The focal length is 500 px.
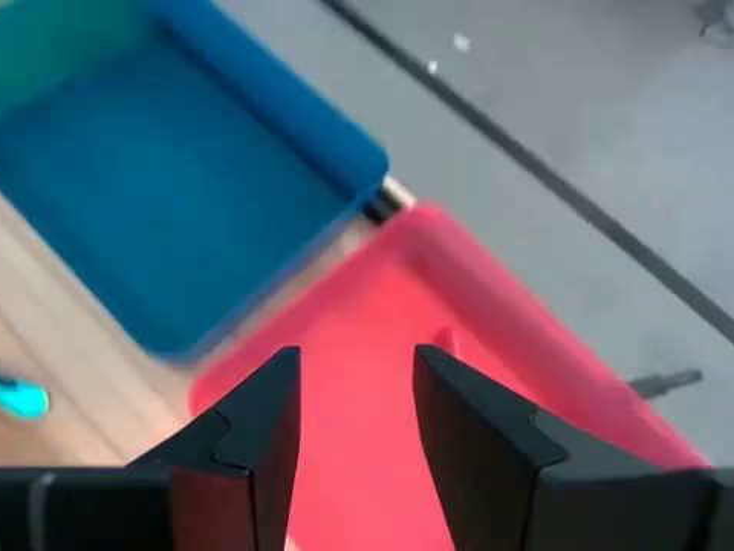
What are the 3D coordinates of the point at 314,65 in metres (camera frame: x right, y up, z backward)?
(-0.167, 0.654, -1.532)

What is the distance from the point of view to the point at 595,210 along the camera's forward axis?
1.565 metres

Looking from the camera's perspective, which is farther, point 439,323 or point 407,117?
point 407,117

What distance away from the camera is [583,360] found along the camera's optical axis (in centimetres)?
29.2

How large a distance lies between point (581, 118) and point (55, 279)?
175.3cm

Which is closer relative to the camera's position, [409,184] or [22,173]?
[22,173]

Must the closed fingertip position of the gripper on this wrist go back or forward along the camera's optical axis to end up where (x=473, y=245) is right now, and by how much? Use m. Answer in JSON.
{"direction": "forward", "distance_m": 0.189}

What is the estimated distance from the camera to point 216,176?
1.138 ft

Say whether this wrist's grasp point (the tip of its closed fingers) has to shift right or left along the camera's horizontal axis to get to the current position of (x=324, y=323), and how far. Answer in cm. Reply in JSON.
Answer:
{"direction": "left", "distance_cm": 2.7}

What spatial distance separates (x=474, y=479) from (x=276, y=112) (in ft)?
1.054

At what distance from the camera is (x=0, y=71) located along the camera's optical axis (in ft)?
1.029

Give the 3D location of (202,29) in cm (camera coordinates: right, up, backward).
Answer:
(-11.9, 17.7, -34.6)

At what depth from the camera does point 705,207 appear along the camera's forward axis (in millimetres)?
1679

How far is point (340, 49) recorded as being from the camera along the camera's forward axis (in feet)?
5.186

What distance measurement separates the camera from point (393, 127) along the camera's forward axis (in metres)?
1.509

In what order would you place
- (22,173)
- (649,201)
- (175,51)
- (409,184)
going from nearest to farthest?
(22,173)
(175,51)
(409,184)
(649,201)

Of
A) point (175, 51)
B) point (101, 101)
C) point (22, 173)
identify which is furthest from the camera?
point (175, 51)

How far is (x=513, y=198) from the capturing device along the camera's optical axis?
4.957 feet

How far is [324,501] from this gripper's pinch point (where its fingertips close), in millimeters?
208

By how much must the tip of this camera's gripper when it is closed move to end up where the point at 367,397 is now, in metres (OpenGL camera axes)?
(0.000, -0.057, -0.203)

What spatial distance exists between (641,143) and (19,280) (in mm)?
1873

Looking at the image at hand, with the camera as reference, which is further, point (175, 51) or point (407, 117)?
point (407, 117)

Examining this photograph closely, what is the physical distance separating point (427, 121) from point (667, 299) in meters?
0.865

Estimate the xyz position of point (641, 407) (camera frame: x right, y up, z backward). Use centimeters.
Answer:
(15.1, -7.3, -28.8)

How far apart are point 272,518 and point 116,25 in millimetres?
410

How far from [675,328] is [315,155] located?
145.1cm

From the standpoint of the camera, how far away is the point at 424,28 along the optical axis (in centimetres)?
170.1
